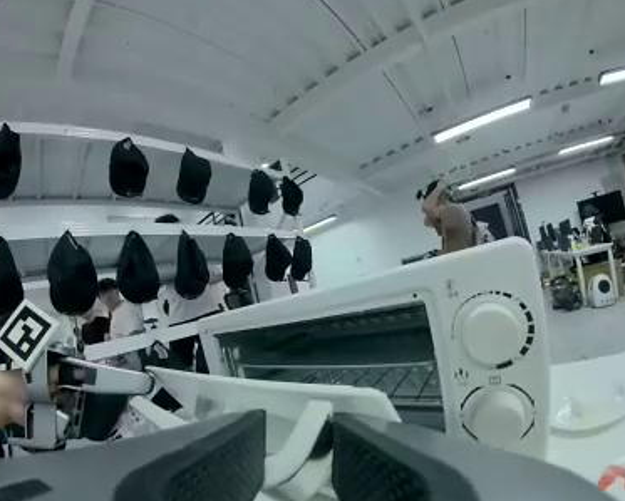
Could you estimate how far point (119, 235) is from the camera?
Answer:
I'd estimate 80.4 cm.
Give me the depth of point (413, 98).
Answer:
Around 265.7 cm.
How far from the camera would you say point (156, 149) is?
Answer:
Close to 102.6 cm.
